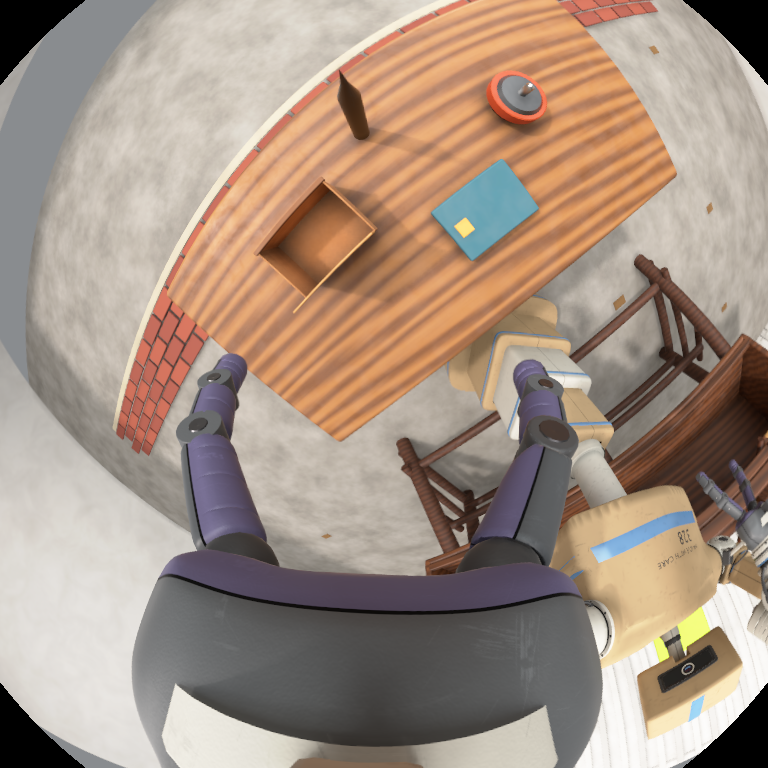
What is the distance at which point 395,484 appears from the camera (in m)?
2.088

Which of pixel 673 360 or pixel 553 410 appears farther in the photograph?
pixel 673 360

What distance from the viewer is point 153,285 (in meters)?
1.297

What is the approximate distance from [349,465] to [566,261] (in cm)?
181.5

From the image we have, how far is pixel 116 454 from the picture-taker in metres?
2.150

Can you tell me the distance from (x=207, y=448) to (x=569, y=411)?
0.841 metres

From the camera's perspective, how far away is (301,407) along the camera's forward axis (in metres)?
0.703

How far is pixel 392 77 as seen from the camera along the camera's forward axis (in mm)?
322

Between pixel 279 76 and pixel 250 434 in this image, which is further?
pixel 250 434

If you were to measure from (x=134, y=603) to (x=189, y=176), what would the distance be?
12.799ft

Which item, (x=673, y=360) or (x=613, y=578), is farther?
(x=673, y=360)

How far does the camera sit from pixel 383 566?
9.574 ft

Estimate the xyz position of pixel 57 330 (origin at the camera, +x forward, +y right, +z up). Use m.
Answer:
(1.394, -2.905, 0.476)

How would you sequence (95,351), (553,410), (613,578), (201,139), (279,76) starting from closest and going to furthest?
(553,410), (613,578), (279,76), (201,139), (95,351)

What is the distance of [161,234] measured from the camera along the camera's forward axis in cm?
114.6

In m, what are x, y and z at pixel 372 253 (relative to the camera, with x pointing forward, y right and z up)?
(0.513, -0.022, 0.245)

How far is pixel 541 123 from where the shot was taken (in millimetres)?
348

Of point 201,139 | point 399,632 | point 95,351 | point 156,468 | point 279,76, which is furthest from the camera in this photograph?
point 156,468

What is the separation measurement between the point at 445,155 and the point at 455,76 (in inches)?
7.20

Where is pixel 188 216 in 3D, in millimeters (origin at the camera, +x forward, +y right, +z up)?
(1114, -1020, 874)

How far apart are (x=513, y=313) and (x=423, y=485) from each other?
1032 mm

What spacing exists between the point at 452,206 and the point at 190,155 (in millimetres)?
1481

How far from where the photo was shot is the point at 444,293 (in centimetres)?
55.2
